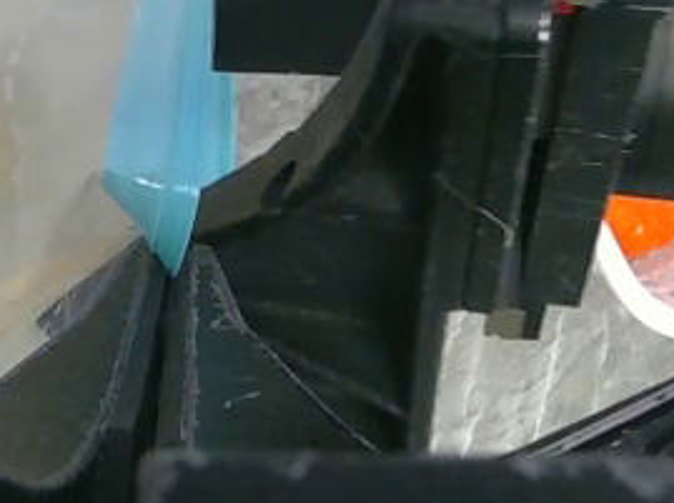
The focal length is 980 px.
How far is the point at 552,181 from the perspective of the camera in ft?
0.50

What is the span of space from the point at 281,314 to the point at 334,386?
1.5cm

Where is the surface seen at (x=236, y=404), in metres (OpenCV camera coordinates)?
(-0.009, 0.013, 0.087)

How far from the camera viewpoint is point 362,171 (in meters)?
0.13

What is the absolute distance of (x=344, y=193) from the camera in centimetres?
13.1

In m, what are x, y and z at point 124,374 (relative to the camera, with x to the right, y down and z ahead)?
(-0.020, 0.012, 0.093)

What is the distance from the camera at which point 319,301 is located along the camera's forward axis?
15.3 centimetres

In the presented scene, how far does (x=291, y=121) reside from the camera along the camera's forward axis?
0.40 meters

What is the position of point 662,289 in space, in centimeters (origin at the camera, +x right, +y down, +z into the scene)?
(13.8, 1.5, 44.3)

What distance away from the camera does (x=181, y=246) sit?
136mm

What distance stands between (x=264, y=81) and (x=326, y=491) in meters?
0.37

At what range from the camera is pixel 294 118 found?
401 millimetres

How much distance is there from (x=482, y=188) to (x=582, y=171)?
3.5cm

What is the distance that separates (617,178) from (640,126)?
12mm

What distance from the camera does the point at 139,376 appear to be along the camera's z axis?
93 mm

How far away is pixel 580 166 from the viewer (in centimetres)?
15.0

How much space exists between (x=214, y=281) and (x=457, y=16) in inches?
1.77
